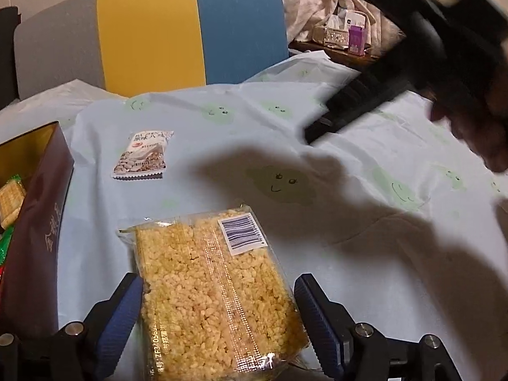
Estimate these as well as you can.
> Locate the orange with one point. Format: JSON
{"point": null}
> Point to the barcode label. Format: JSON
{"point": [241, 231]}
